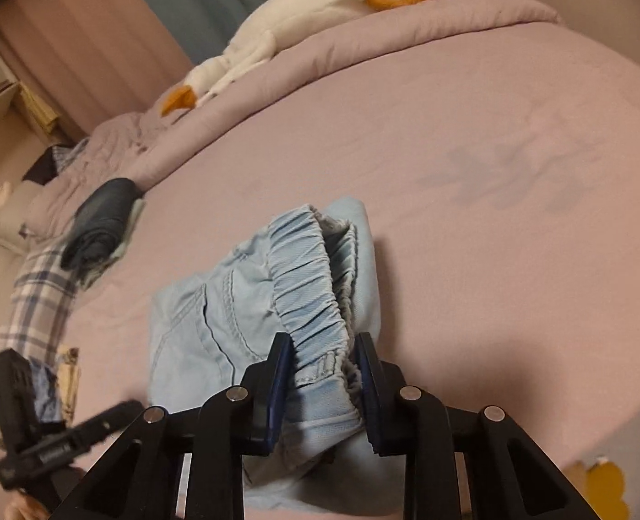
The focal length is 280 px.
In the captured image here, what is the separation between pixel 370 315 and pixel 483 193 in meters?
0.15

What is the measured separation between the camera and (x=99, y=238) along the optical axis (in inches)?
18.75

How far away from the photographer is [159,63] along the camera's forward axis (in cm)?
99.9

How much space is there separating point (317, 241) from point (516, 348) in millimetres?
135

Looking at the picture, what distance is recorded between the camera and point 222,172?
0.46 meters

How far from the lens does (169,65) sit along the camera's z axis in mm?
1024

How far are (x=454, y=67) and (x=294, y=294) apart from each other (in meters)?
0.44

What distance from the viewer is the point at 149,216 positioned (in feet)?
1.79

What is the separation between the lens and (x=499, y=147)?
0.716 ft

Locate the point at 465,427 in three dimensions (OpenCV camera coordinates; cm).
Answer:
(4.1, 4.7, 6.1)

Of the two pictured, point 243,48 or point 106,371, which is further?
point 243,48

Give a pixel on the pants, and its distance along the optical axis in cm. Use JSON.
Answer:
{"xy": [197, 334], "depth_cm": 18.1}

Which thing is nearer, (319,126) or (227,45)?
(319,126)

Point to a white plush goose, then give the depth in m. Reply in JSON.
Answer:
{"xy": [279, 36], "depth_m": 0.563}

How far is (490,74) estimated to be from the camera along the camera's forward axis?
0.29 m

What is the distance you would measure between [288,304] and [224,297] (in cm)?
6.7

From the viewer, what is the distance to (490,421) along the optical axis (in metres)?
0.06

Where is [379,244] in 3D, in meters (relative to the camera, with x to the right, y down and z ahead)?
(0.048, -0.012, 0.224)

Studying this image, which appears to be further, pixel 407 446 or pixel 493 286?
pixel 493 286
